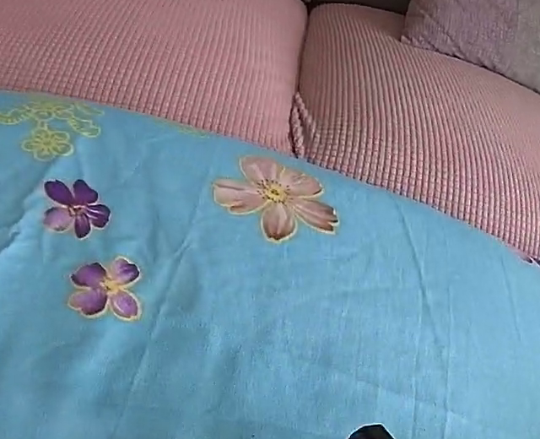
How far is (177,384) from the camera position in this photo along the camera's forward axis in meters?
0.244

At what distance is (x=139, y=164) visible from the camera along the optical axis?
1.138 feet

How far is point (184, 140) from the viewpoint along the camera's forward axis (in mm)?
382

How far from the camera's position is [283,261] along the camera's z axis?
1.064ft

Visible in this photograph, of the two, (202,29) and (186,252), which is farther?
(202,29)

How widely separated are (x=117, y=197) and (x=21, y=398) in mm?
149

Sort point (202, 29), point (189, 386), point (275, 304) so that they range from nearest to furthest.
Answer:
1. point (189, 386)
2. point (275, 304)
3. point (202, 29)

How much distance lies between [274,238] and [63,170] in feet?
0.477

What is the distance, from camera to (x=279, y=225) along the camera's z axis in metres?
0.345

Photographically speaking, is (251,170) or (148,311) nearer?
(148,311)

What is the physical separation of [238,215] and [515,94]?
55.6cm

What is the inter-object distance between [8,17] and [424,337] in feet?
1.697

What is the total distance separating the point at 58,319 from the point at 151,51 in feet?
1.107

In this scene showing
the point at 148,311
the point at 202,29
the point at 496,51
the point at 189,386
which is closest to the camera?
the point at 189,386

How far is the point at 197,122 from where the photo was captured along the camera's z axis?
1.507 feet

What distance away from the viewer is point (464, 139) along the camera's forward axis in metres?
0.541

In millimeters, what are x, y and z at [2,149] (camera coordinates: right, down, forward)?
(-181, -53, 321)

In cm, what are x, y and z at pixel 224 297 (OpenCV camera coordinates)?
(-2.6, 4.4, 29.0)

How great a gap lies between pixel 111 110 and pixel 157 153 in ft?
0.214

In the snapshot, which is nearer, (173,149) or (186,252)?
(186,252)

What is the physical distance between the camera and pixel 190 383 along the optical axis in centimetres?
24.7

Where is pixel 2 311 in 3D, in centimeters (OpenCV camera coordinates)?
(-13.6, 4.6, 23.7)

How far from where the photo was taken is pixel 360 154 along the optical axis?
490mm
